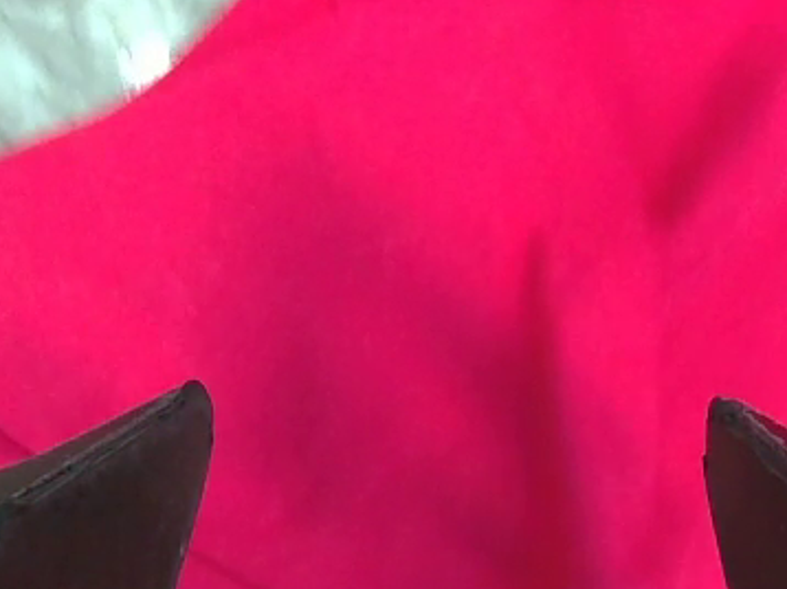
- does the crimson cloth @ column 779, row 97 fall within 0.28 m of gripper tips
Return a boolean.
- true
